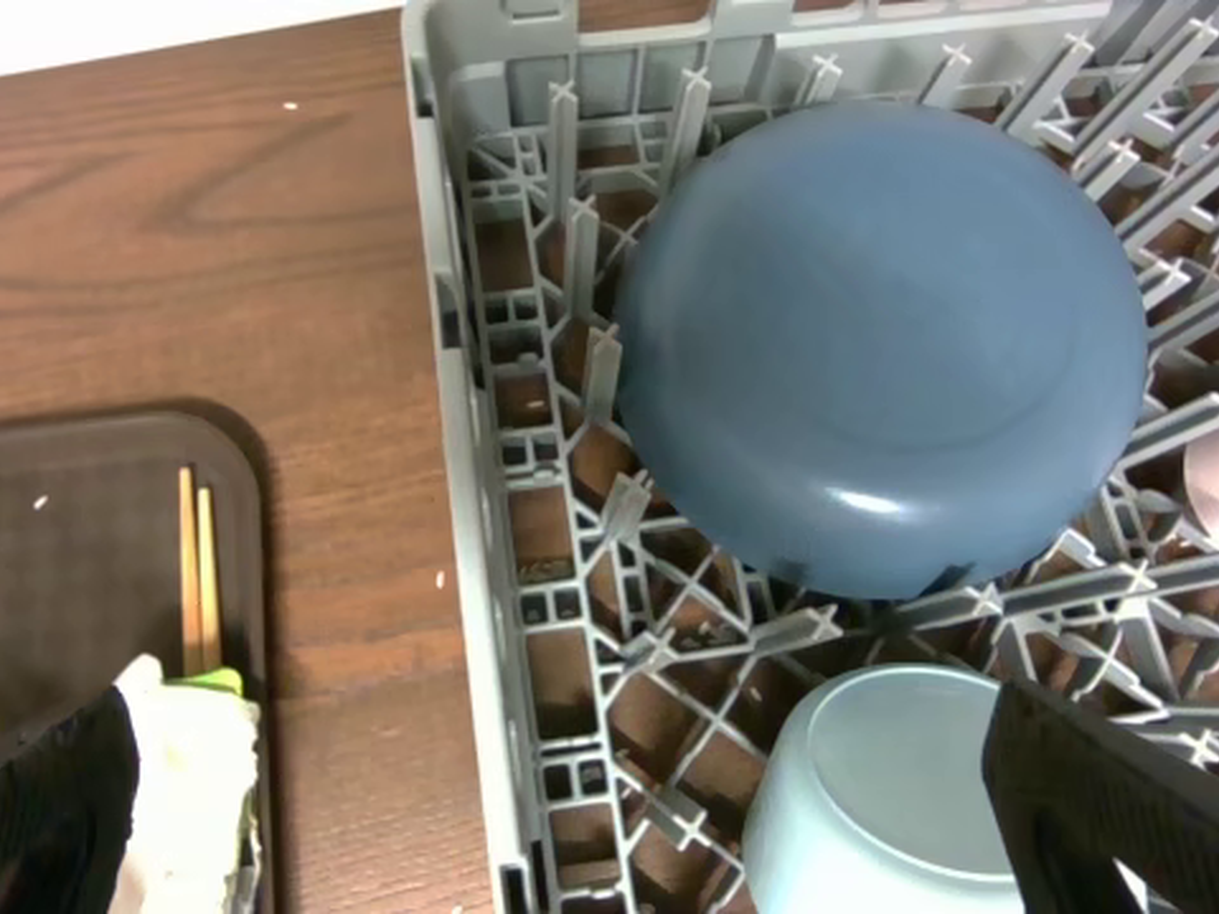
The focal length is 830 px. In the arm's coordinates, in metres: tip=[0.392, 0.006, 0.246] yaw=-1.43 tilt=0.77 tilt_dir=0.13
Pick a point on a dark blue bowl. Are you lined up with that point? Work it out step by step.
Dark blue bowl: at (882, 308)
Where the gripper would land if it went straight down: (562, 751)
Offset right in the picture ≈ 0.109 m
Offset up in the picture ≈ 0.143 m
Picture right, in the arm's axes = (cos(yaw), sin(yaw)) = (cos(-1.43), sin(-1.43)) = (0.140, -0.990)
Picture up, in the arm's axes = (-sin(yaw), cos(yaw)) = (0.990, 0.140)
Move = offset right * picture right + offset up * picture up = 0.109 * (0.140, -0.990) + 0.143 * (0.990, 0.140) = (0.157, -0.088) m
Target = tip + move = (0.392, 0.006) + (0.157, -0.088) = (0.549, -0.082) m
Length of the move = sqrt(0.157^2 + (-0.088)^2) = 0.180 m
Lined up (within 0.02 m)? 0.180 >= 0.02, so no
